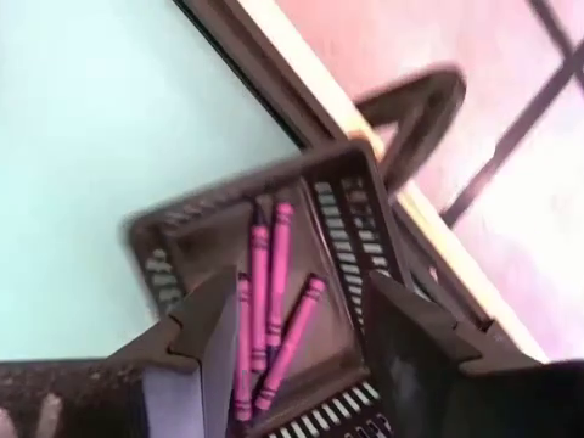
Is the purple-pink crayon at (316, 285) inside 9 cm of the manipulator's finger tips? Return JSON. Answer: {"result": false}
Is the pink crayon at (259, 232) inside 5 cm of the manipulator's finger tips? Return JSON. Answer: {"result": false}
